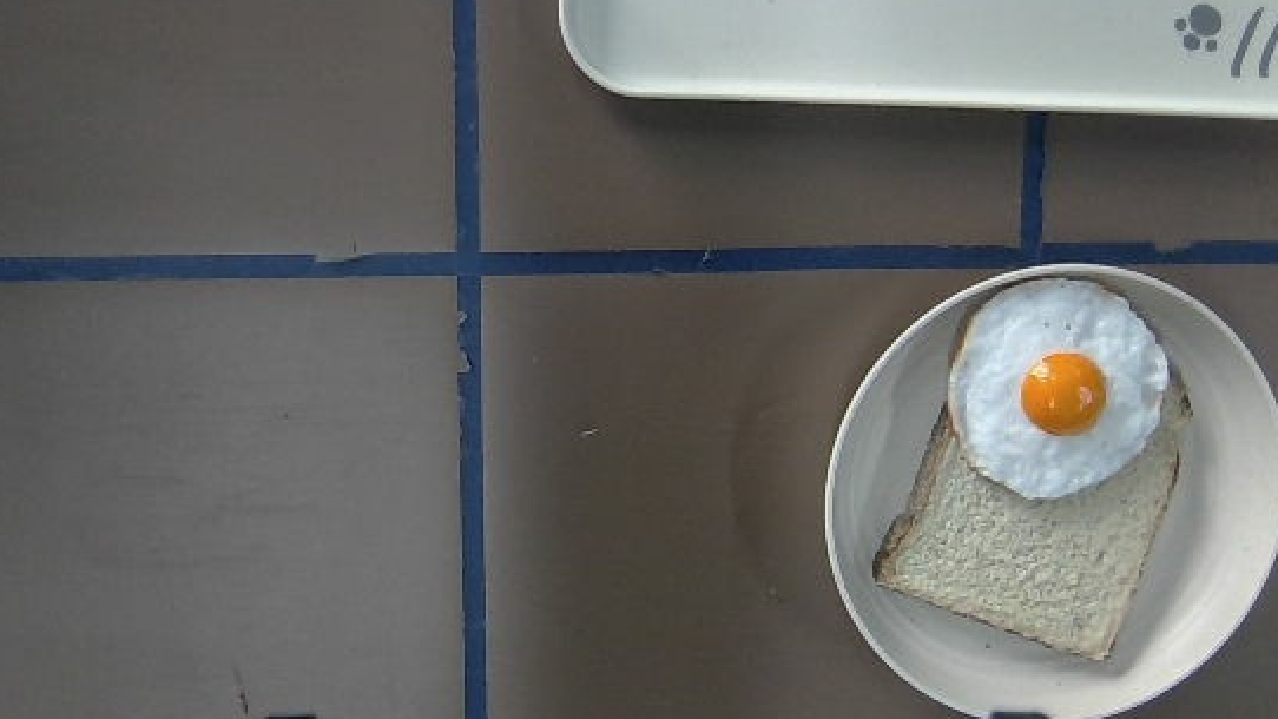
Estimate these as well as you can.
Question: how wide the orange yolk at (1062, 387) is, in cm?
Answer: roughly 3.2 centimeters

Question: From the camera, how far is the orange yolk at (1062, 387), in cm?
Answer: Roughly 43.9 centimeters.

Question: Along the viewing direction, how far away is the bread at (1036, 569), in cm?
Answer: Estimated at 46.7 centimeters.

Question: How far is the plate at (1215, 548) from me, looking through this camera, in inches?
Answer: It's 18.6 inches away.

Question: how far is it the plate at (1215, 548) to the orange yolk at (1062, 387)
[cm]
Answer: About 11.4 centimeters.

